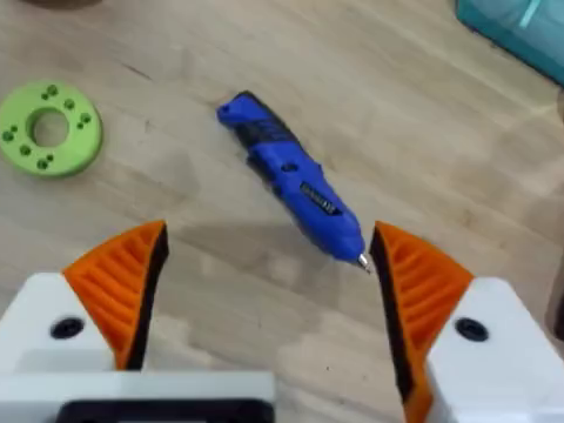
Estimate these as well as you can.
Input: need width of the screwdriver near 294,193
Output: Around 5.3 centimeters.
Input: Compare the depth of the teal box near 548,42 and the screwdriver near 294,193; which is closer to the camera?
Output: The screwdriver.
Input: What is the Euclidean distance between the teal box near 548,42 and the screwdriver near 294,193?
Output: Around 35.0 centimeters.
